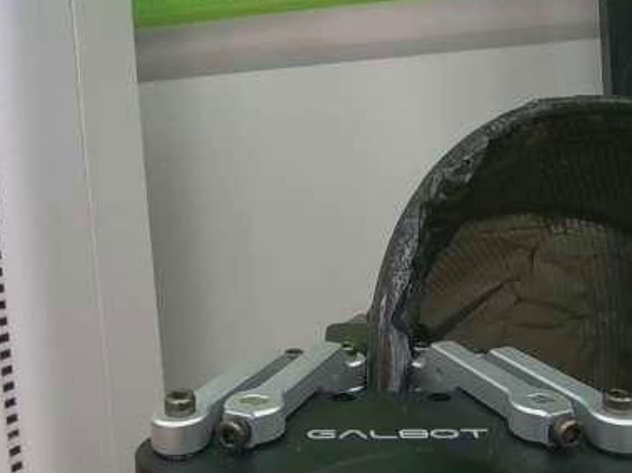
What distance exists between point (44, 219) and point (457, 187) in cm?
46.8

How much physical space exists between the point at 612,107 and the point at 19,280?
0.493m

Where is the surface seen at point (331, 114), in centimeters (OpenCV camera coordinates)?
(2.3, -18.7, 99.3)

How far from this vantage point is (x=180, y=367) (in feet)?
3.612

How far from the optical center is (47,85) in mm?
586

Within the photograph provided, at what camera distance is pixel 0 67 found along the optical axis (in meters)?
0.541

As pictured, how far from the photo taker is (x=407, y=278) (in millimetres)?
186

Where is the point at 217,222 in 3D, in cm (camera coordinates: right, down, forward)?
(-15.5, -2.3, 105.1)

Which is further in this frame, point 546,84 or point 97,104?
point 546,84

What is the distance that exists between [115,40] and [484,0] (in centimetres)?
52.5

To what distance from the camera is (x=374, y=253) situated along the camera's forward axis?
1010 mm

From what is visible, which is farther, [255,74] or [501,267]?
[255,74]

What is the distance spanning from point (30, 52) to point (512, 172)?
0.468 metres

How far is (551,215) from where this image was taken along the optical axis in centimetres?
27.2

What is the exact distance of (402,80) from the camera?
0.967m

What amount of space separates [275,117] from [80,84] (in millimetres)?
400

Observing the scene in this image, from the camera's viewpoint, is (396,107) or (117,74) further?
(396,107)

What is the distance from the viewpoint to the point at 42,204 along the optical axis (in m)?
0.576

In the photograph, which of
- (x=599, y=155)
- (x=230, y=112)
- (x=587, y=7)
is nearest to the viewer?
(x=599, y=155)

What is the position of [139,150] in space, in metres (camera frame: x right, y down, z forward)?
(-0.211, -0.103, 0.787)

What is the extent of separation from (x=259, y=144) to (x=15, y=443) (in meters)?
0.571

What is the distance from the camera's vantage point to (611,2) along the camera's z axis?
77.4cm

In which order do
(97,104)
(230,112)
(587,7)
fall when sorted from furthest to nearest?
(230,112), (587,7), (97,104)
